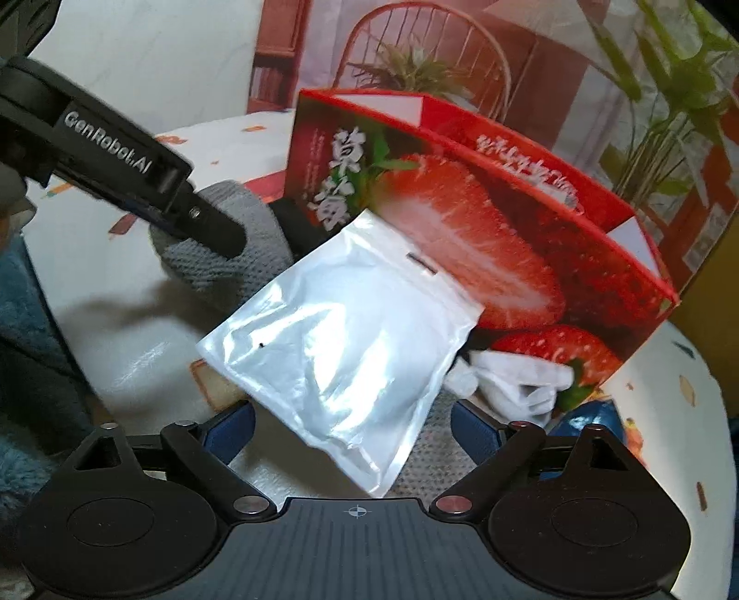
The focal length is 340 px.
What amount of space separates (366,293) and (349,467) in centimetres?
9.4

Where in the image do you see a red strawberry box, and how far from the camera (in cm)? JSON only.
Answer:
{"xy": [485, 230], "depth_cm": 20.0}

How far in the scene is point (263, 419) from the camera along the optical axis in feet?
0.584

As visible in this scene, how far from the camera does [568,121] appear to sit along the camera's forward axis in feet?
1.541

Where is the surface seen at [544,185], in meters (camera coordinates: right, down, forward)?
(0.222, -0.160, 0.337)

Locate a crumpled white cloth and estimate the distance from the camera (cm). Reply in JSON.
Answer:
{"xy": [517, 378], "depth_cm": 20.7}

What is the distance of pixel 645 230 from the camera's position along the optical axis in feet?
0.779

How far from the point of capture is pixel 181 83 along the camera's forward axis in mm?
852

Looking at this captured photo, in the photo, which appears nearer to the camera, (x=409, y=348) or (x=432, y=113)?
(x=409, y=348)

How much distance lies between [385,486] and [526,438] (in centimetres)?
8.2

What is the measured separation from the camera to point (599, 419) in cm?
16.6

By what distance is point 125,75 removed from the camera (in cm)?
72.6

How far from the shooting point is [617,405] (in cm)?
24.8

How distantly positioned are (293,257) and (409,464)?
146 millimetres

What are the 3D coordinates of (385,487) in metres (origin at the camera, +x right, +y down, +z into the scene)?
(0.014, 0.073, 0.141)

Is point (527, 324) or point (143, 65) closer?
point (527, 324)

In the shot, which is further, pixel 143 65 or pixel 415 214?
pixel 143 65

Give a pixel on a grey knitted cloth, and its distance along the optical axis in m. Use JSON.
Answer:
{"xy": [221, 273], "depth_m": 0.184}

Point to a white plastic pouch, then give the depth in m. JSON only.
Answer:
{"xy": [350, 350], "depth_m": 0.167}

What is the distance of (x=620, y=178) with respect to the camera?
461mm

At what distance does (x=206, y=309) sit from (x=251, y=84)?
3.122ft
